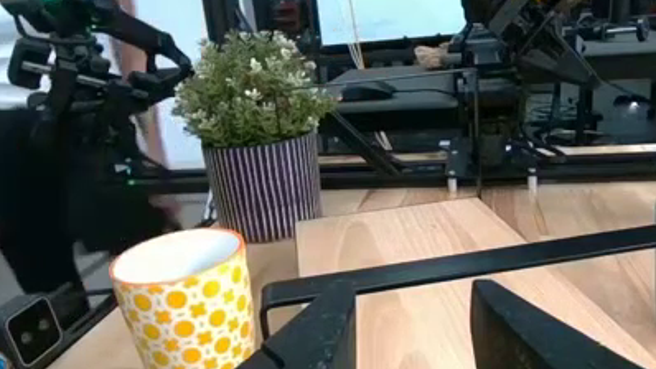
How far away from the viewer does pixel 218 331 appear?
337mm

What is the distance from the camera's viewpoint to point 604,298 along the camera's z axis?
1.404 feet

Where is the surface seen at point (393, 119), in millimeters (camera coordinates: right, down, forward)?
(130, -126, 1053)

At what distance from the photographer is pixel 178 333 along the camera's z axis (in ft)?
1.074

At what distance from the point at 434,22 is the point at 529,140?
2472mm

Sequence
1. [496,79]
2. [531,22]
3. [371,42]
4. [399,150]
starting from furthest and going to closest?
[371,42]
[399,150]
[496,79]
[531,22]

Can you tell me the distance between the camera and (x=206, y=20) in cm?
75.9

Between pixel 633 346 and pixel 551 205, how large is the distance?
35.9 cm

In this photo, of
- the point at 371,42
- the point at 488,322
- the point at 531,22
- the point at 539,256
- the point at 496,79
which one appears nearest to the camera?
the point at 488,322

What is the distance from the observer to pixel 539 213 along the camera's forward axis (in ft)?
2.019

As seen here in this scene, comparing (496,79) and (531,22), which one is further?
(496,79)

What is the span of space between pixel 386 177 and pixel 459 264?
621 millimetres

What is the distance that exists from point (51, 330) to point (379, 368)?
0.946 ft

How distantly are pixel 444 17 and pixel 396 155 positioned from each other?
2329mm

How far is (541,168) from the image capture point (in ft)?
2.392

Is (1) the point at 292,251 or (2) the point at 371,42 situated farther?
(2) the point at 371,42

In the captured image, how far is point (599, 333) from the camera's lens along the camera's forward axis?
1.032ft

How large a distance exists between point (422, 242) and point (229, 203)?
0.833 ft

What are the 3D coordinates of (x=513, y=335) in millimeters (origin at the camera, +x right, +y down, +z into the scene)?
(28, 23, 79)

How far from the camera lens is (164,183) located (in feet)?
2.863

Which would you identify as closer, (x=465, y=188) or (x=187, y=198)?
(x=465, y=188)

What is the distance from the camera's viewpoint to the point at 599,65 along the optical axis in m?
0.935

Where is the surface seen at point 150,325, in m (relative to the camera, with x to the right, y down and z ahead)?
(-0.106, 0.086, 0.329)
